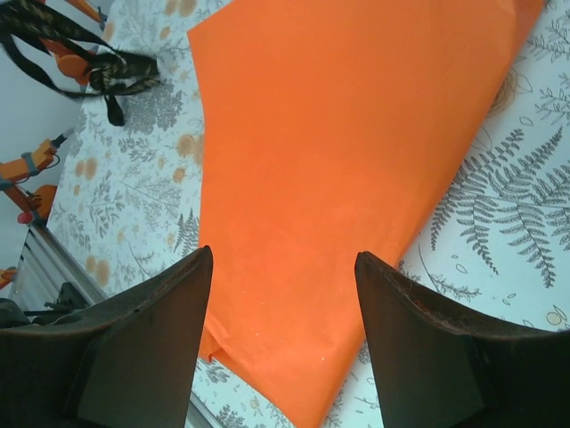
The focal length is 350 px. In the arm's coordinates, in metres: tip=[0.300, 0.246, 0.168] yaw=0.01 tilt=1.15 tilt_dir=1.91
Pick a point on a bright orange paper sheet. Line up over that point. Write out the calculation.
Bright orange paper sheet: at (345, 107)
Spot straight below the gripper: (400, 266)
Gap right in the picture ≈ -0.024 m
Gap up in the picture ≈ 0.122 m
Picture right, in the arm's axes = (cos(yaw), sin(yaw)) = (cos(0.01), sin(0.01)) = (1.000, 0.010)
Picture up, in the arm's axes = (-sin(yaw), cos(yaw)) = (-0.010, 1.000)
Move = gap right * picture right + gap up * picture up = -0.024 * (1.000, 0.010) + 0.122 * (-0.010, 1.000) = (-0.025, 0.122) m
Goal = tip + move = (0.300, 0.246) + (-0.025, 0.122) = (0.275, 0.368) m
Length of the move = sqrt((-0.025)^2 + 0.122^2) = 0.125 m
Lined up before moving (within 0.02 m)? 0.125 >= 0.02, so no
